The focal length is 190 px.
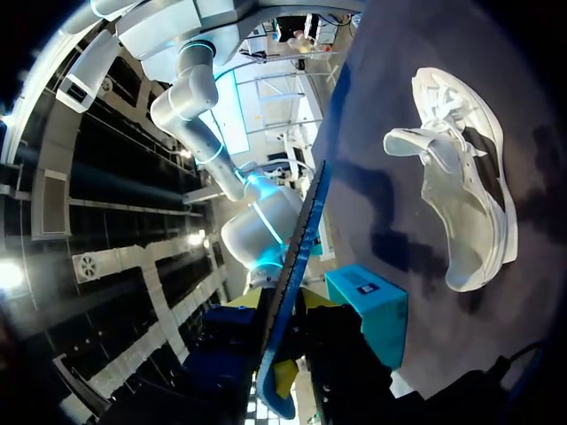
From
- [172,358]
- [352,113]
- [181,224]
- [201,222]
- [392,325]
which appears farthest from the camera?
[201,222]

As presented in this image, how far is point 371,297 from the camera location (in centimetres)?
41.0

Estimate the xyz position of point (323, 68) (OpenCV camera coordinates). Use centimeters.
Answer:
(57.4, -202.7, 191.9)

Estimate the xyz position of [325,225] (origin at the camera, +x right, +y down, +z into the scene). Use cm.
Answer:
(36.1, 6.9, 151.6)

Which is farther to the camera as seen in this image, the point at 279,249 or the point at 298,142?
the point at 298,142

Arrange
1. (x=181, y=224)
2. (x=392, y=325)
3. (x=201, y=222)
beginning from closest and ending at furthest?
(x=392, y=325) → (x=181, y=224) → (x=201, y=222)

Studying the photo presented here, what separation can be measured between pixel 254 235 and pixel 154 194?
540.3 cm

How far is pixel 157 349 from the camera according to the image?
300.1cm

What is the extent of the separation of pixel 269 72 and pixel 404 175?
3502mm

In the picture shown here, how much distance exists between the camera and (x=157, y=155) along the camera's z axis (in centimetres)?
457.8

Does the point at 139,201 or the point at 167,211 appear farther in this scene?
the point at 167,211

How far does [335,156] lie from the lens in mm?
711

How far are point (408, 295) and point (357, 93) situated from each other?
1.776ft

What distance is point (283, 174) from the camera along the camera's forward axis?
4174 millimetres

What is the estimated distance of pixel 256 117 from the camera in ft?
11.015

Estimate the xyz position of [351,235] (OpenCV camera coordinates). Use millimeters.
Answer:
(282, 74, 724)

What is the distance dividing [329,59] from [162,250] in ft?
18.292

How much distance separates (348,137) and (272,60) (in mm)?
2752

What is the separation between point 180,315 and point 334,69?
21.302ft

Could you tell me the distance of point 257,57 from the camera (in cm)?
213.5

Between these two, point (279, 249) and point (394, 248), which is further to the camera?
point (394, 248)

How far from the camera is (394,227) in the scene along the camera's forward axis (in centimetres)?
40.5

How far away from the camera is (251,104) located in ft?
10.050
